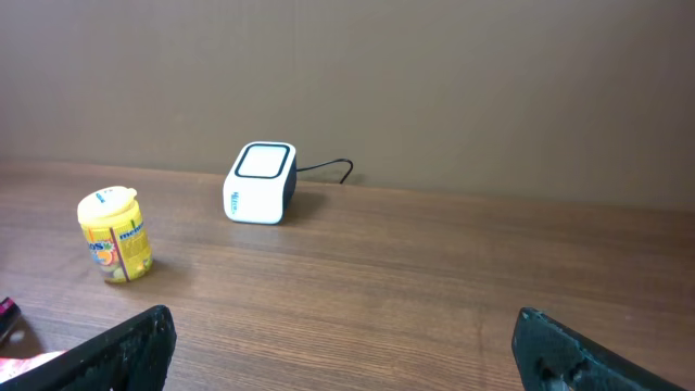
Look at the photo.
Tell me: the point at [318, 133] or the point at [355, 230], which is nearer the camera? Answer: the point at [355, 230]
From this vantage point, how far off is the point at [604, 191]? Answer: 0.585 metres
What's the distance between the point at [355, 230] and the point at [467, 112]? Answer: 0.270 metres
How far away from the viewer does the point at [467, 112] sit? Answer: 0.573 metres
